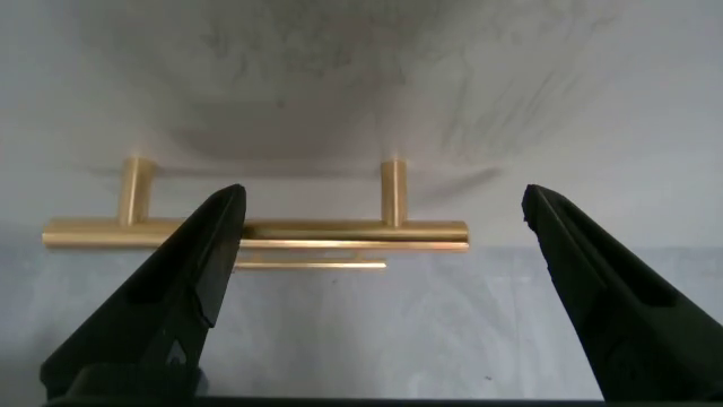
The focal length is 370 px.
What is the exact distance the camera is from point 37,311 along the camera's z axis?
49.0 centimetres

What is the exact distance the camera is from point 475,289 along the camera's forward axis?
0.55m

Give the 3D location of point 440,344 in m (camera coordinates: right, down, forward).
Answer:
(0.112, 0.203, 0.534)

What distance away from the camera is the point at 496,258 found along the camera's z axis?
0.57 meters

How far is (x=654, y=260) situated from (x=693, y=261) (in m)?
0.07

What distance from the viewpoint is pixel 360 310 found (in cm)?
53.0

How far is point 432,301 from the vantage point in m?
0.54

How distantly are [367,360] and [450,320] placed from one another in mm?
132

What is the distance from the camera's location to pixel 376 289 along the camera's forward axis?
0.54 meters

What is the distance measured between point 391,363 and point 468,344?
0.380 ft

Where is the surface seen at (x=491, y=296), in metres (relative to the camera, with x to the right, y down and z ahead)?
(0.195, 0.140, 0.555)

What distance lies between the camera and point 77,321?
49.0cm

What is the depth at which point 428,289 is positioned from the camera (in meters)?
0.55

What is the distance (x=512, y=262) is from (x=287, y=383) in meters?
0.37

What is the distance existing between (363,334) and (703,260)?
22.41 inches

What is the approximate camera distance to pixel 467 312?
1.793ft

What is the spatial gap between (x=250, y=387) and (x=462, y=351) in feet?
0.99

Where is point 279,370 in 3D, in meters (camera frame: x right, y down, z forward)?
(-0.112, 0.228, 0.503)
